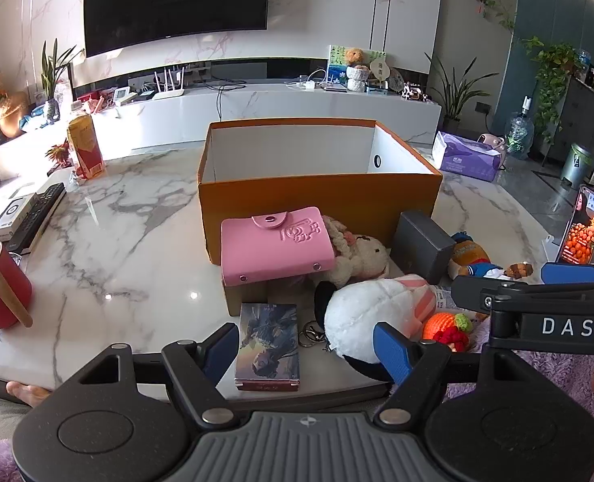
Looking at the pink card holder @ (275, 245) and the grey box @ (423, 243), the one further back is the grey box.
Seen from the camera, the spot at pixel (61, 206) lies at a depth of 18.4 inches.
As for the cream knitted doll @ (361, 259) and the picture card box @ (268, 345), the farther away is the cream knitted doll.
From where the picture was taken, the stand @ (552, 249) is about 16.2 inches away.
The vector from the spot at pixel (340, 101) to the yellow carton @ (86, 146) has a length of 60.8 inches.
The depth of the spot at pixel (510, 129) is 79.4 inches.
Judging by eye, the spot at pixel (301, 347) is 11.1 inches from the camera.
